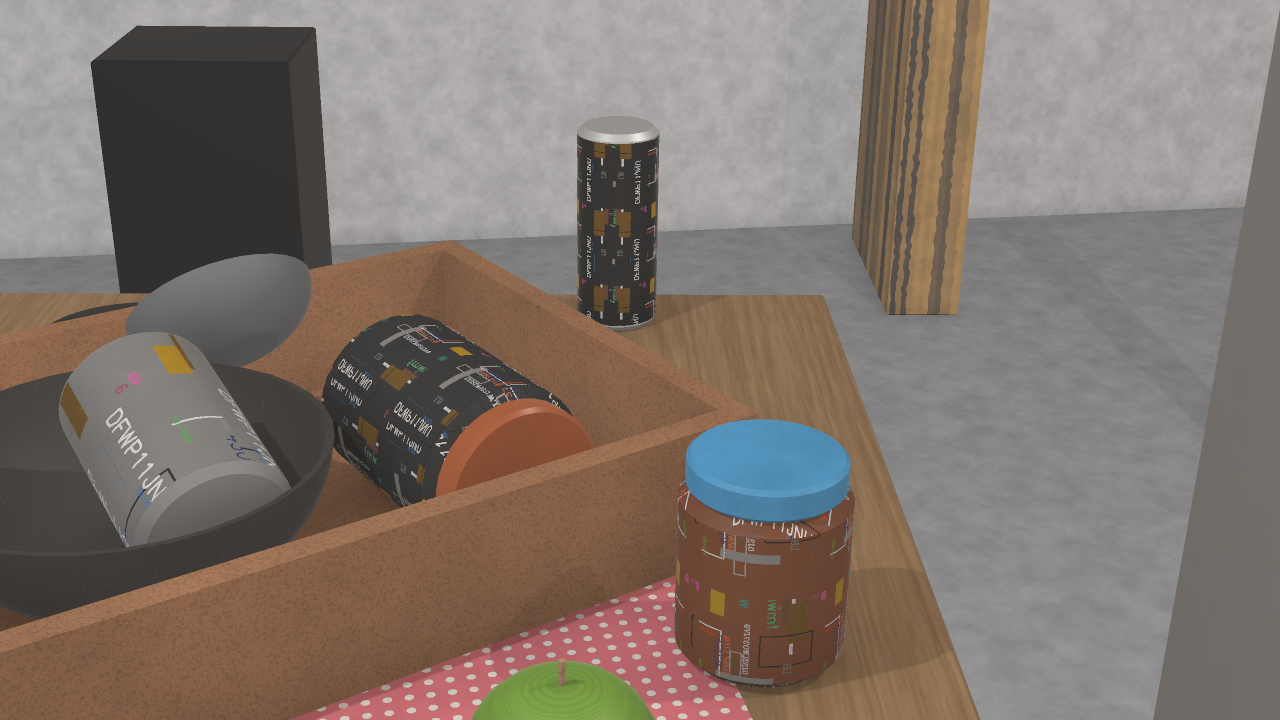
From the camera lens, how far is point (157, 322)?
0.793 metres

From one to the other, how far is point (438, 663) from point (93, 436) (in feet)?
0.613

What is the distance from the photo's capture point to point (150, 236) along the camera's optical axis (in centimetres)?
281.8

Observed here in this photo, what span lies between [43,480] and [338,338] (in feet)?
0.677

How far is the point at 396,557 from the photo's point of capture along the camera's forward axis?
65.6 centimetres

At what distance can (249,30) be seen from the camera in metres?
2.925

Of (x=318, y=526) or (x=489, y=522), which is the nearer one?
(x=489, y=522)

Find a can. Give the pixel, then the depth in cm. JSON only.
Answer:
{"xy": [164, 439], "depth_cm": 68.4}

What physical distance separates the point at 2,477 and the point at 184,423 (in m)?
0.142

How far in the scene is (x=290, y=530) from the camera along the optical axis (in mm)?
702

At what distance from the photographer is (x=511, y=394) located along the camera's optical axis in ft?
2.419

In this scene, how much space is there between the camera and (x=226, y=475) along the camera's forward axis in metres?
0.674

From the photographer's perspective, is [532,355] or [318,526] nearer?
[318,526]

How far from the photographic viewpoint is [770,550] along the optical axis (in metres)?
0.642

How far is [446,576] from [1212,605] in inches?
27.70

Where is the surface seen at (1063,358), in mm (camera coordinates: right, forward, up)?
(895, 3306, 3)

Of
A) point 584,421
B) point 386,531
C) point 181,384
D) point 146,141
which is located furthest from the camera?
point 146,141

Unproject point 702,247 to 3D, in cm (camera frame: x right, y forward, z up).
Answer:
(15.6, 390.9, 28.1)
